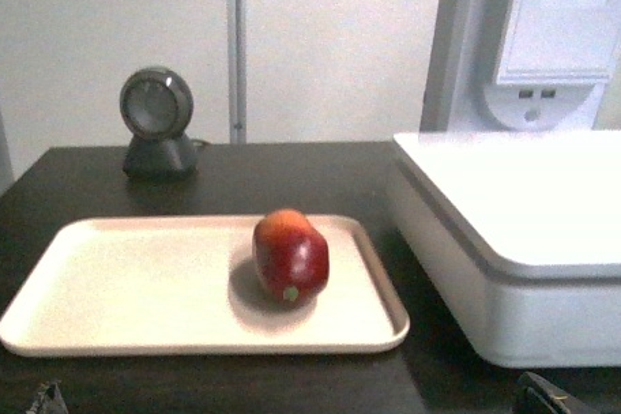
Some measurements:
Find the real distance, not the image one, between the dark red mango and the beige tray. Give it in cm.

13.2

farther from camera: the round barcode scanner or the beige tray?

round barcode scanner

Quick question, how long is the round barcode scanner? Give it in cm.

13.5

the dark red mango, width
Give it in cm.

5.7

